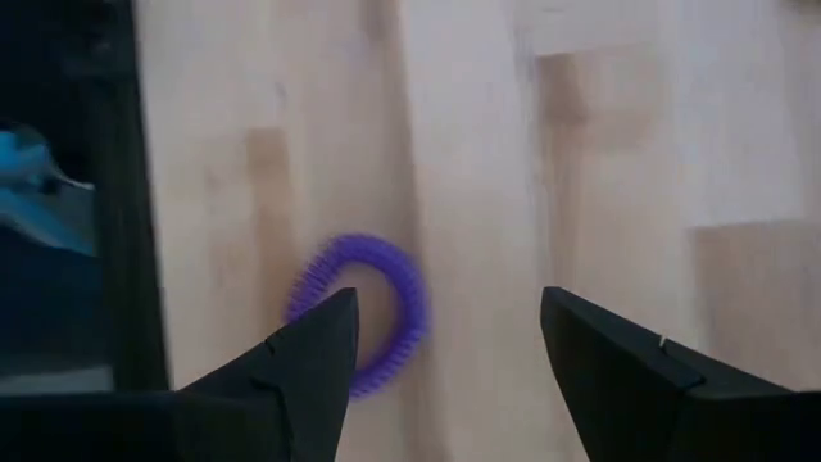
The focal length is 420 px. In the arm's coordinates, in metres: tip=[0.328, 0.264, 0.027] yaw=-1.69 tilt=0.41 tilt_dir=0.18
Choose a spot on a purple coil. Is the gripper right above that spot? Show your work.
Purple coil: pixel (363, 249)
Where the gripper would land: (462, 288)
Offset right in the image ≈ -0.032 m
Offset up in the image ≈ 0.013 m
Image right, in the arm's axes = (cos(yaw), sin(yaw)) = (cos(-1.69), sin(-1.69)) = (-0.119, -0.993)
Image up, in the arm's axes = (-sin(yaw), cos(yaw)) = (0.993, -0.119)
Move = offset right × image right + offset up × image up = -0.032 × (-0.119, -0.993) + 0.013 × (0.993, -0.119) = (0.017, 0.030) m
New position = tip + move = (0.328, 0.264) + (0.017, 0.030) = (0.345, 0.294) m
Length of the move = √(0.017² + 0.030²) = 0.034 m
Lined up (within 0.02 m)? 0.034 ≥ 0.02, so no
